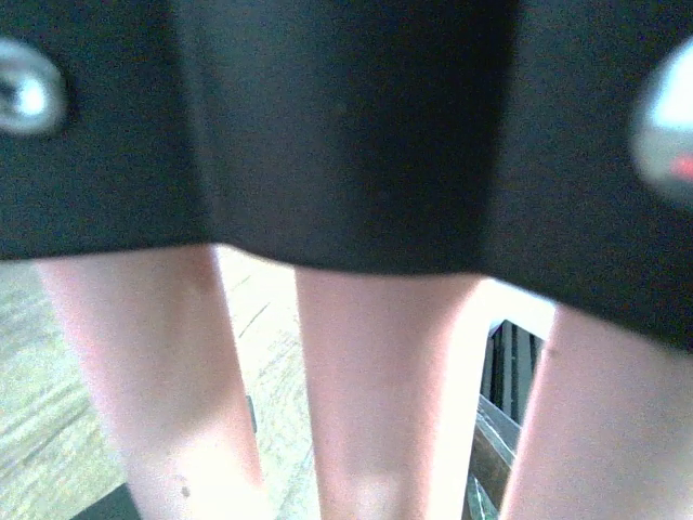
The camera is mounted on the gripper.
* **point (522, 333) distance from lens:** 63.5cm
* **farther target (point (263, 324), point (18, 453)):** point (263, 324)
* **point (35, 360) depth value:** 33.1cm
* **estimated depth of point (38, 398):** 31.0cm
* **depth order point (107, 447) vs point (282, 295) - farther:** point (282, 295)
